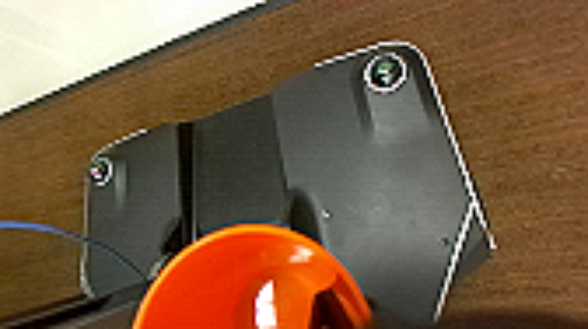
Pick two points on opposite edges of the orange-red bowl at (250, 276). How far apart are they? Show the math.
True size ≈ 6.6 cm
Endpoints: (159, 276), (348, 276)
Apparent size = 348 - 159 = 189 px
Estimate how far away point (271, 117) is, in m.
0.549
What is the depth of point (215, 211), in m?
0.536
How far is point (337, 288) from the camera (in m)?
0.108
